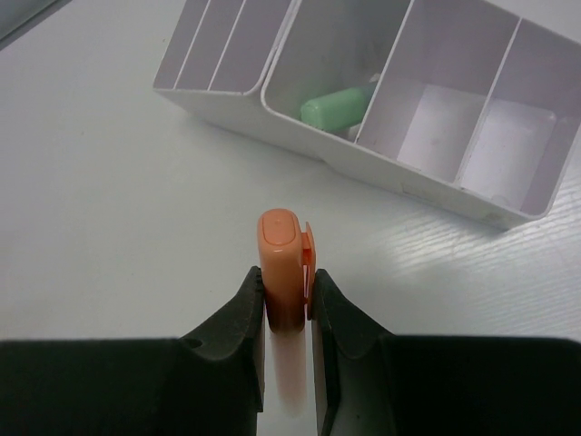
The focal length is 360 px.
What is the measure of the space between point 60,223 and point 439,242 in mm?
403

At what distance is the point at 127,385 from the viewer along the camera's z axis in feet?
0.103

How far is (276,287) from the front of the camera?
11.5cm

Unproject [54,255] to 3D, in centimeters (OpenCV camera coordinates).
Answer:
(-27.4, 4.0, 40.3)

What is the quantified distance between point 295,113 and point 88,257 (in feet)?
1.007

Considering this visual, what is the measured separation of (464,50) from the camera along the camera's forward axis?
21.0 cm

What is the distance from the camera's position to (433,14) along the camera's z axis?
0.184 metres

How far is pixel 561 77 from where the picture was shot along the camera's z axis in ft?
0.660

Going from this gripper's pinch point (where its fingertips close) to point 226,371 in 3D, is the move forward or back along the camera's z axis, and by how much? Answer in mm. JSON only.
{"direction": "back", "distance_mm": 104}

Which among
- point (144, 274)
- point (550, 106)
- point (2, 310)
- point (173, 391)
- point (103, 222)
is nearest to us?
point (173, 391)

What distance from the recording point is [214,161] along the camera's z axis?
341 millimetres

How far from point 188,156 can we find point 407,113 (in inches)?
8.28

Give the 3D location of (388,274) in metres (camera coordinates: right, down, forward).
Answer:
(0.072, 0.041, 0.273)

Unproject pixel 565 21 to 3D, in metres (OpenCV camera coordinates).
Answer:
(0.190, -0.140, 0.249)

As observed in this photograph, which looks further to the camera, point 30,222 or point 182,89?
point 30,222

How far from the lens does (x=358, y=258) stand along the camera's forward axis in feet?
0.927

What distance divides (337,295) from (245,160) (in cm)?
24.1

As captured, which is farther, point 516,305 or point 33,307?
point 33,307

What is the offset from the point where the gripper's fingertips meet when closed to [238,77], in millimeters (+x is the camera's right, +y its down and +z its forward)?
(-33, -112, 72)

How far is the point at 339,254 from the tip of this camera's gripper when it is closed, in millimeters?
144

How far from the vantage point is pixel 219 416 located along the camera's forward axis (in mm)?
53

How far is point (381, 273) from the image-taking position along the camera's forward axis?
10.81 inches

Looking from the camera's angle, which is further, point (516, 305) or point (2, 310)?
point (2, 310)

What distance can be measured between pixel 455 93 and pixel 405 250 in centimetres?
12.3

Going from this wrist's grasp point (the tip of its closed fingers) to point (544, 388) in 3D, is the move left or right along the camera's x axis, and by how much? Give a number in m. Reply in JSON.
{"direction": "right", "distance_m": 0.024}

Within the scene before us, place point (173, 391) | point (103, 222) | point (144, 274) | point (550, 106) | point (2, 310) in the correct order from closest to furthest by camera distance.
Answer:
point (173, 391), point (550, 106), point (144, 274), point (103, 222), point (2, 310)

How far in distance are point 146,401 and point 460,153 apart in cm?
27.2
